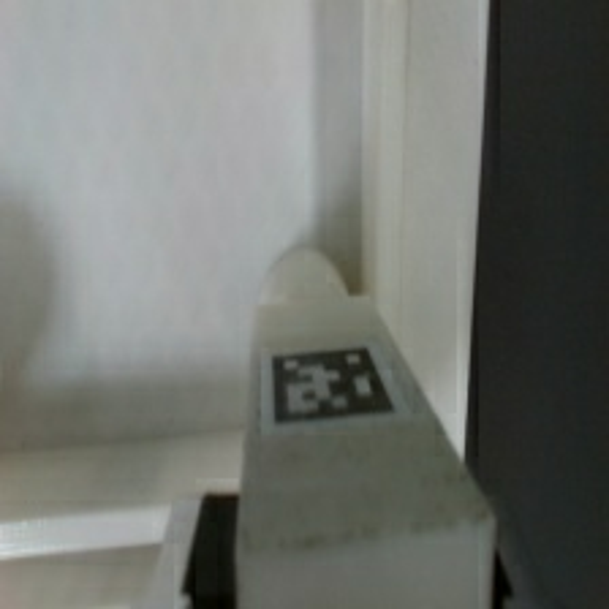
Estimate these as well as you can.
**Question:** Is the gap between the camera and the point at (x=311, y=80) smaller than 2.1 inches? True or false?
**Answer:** False

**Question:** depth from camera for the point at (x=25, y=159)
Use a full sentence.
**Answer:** In this image, the depth of the point at (x=25, y=159) is roughly 129 millimeters.

